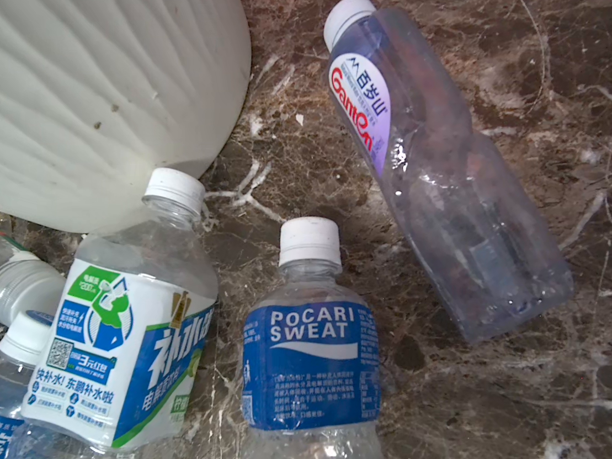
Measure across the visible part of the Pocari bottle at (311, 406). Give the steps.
Physical span ≈ 5.8 cm
Edge pixels: (242, 406), (379, 406)
Apparent span = 379 - 242 = 137 px
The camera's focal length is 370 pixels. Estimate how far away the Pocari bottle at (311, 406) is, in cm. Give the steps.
Distance = focal length * physical span / apparent span = 370 * 5.8 / 137 = 15.7 cm
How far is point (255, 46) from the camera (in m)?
0.26
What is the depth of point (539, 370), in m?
0.19
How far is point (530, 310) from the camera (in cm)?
14.6
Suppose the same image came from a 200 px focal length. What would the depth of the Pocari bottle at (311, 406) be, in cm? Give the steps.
Distance = focal length * physical span / apparent span = 200 * 5.8 / 137 = 8.5 cm
